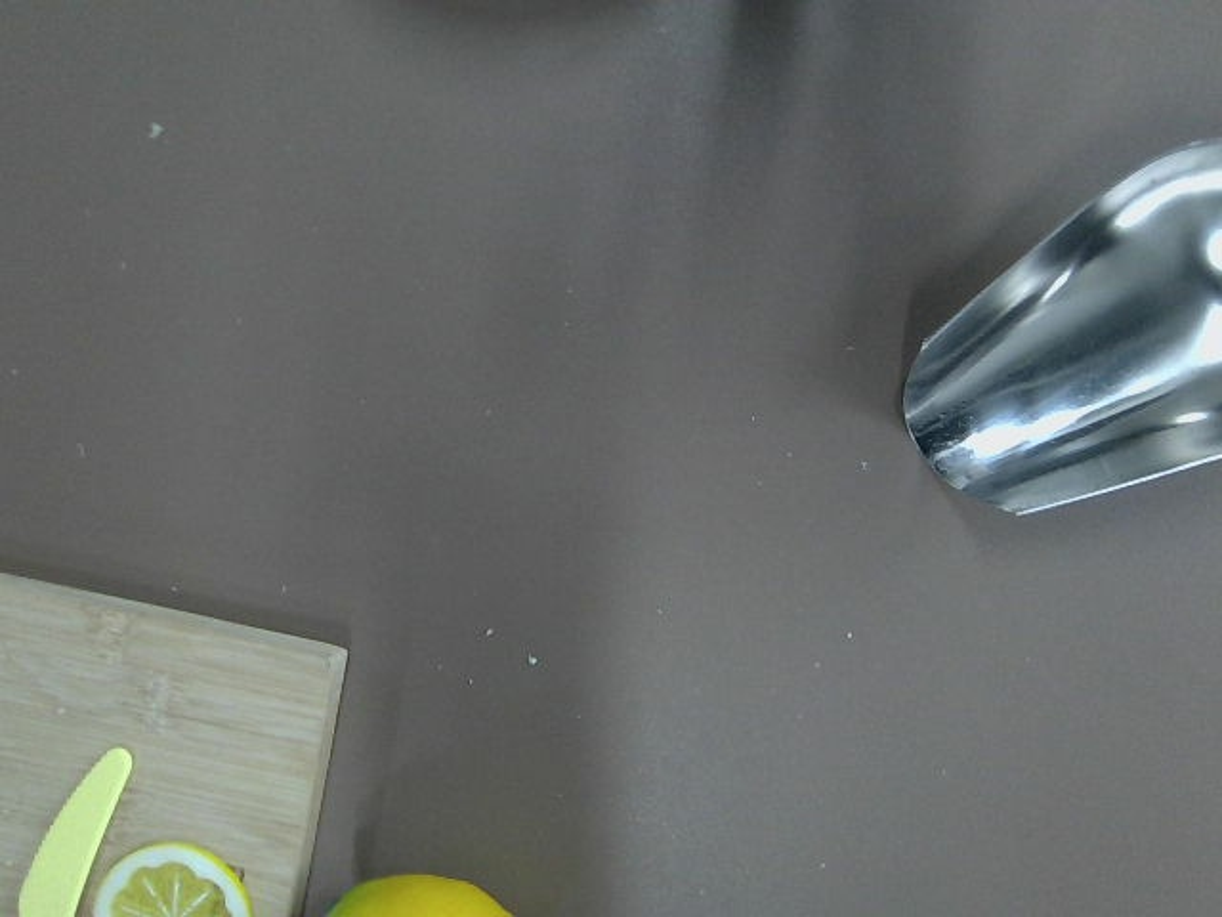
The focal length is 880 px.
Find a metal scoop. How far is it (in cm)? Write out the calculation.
Location: (1072, 386)
Opposite edges: (1050, 236), (1124, 487)
Size in the image = √((1124 - 1050)² + (487 - 236)²) = 262 px
Physical size ≈ 8.9 cm
Distance = focal length × physical size / size in the image = 880 × 8.9 / 262 = 29.9 cm
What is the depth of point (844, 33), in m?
0.318
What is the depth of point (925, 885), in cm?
32.4
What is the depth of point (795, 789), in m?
0.327
